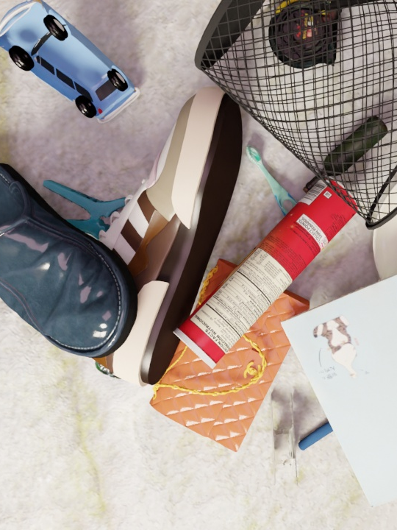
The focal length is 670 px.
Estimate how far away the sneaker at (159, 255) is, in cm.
65.6
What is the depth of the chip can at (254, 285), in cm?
65.9
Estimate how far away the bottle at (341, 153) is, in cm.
69.5
